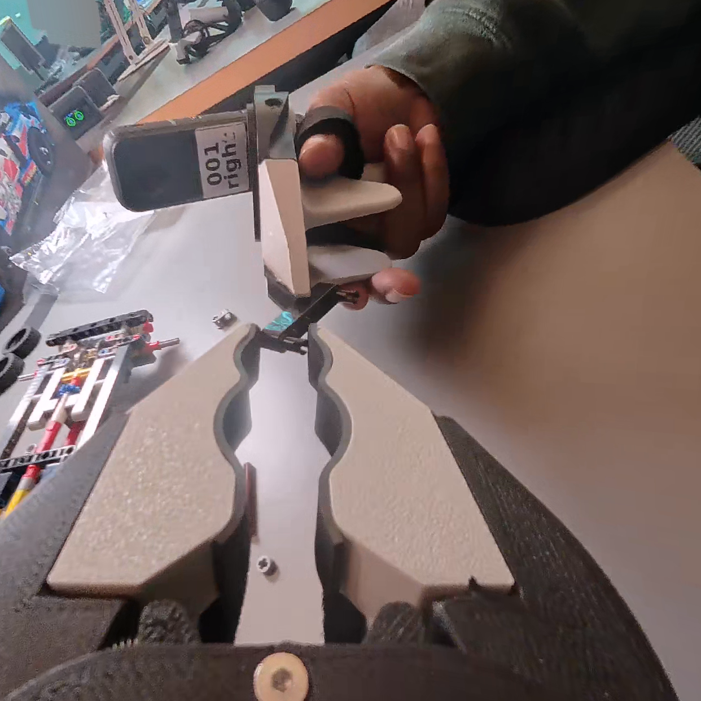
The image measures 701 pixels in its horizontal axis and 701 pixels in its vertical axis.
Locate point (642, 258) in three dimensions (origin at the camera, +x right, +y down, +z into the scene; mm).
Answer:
(131, -41, 236)

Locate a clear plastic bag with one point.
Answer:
(89, 235)

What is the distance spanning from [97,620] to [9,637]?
0.035ft

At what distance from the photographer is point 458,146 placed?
10.48 inches

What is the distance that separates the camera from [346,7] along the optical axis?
0.551 m

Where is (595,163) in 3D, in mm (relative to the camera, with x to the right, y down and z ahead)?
(127, -99, 272)

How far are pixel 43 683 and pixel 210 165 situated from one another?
0.269m

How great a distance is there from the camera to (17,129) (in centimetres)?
54.2

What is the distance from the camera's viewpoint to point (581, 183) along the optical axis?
27.3 cm

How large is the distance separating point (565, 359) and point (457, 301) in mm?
66

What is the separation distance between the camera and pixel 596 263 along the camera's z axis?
0.802ft

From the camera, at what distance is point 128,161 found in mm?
240

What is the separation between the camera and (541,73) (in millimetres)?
275

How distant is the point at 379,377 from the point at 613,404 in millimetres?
129

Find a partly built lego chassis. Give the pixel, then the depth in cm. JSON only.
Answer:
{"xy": [71, 393], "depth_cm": 27.7}

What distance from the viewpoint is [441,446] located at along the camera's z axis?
0.091m
